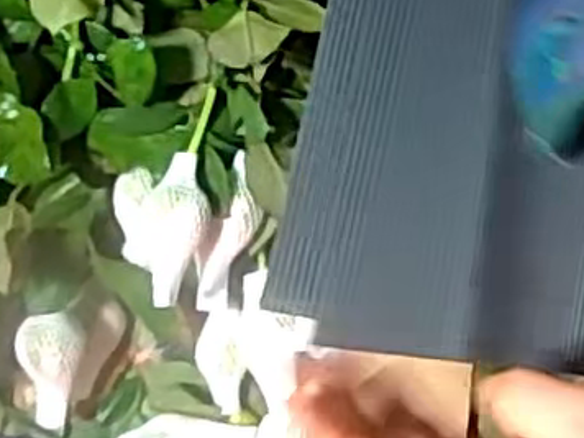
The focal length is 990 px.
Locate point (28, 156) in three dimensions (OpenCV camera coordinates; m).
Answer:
(-0.134, -0.035, 0.577)

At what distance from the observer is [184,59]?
58.6 centimetres

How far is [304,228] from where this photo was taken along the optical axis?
1.496 feet

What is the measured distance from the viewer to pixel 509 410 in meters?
0.345

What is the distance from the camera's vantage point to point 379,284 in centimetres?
44.2

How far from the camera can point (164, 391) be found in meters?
0.652

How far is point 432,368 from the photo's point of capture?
415mm

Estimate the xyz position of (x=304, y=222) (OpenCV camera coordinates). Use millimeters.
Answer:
(7, 1, 456)

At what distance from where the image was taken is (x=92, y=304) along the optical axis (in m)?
0.647

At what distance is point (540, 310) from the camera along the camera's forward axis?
1.477 ft

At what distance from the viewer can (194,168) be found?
1.834ft

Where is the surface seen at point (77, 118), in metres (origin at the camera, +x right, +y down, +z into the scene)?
(-0.112, -0.056, 0.588)
